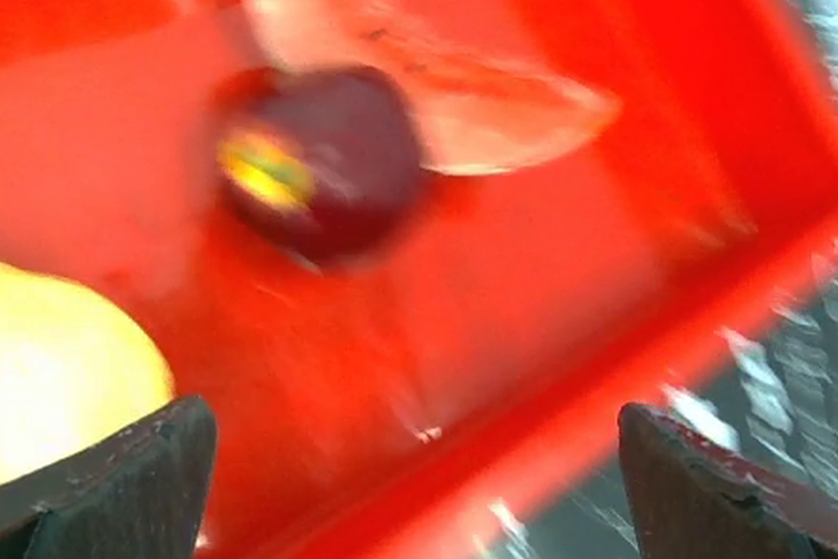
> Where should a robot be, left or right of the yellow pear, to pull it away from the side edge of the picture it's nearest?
right
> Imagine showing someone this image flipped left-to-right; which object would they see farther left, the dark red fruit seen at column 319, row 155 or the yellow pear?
the dark red fruit
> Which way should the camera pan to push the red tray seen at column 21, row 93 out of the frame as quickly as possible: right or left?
right
